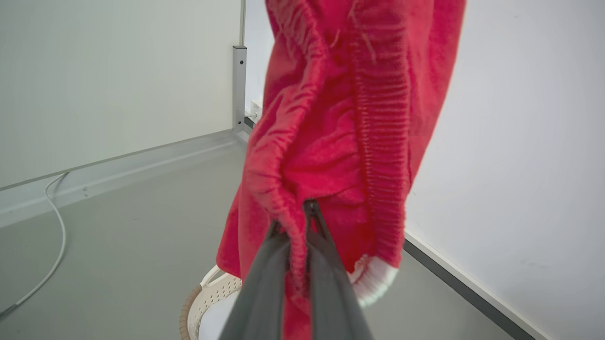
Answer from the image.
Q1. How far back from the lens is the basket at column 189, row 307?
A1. About 36.7 centimetres.

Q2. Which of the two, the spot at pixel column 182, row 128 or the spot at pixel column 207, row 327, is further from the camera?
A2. The spot at pixel column 182, row 128.

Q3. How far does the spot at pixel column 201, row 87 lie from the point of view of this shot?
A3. About 72.7 centimetres.

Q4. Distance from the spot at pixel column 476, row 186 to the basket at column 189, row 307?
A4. About 64.4 centimetres.

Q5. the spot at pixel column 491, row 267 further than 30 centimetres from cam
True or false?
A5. True.

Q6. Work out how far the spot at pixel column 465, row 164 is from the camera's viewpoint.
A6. About 53.0 centimetres.

